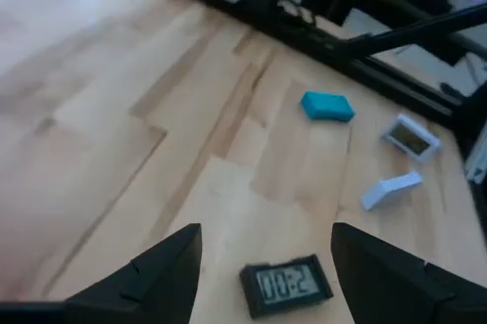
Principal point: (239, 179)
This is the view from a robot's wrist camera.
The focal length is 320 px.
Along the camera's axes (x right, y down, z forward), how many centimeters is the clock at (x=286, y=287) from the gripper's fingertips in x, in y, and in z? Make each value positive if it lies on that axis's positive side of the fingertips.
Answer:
(2.3, 5.8, 11.6)
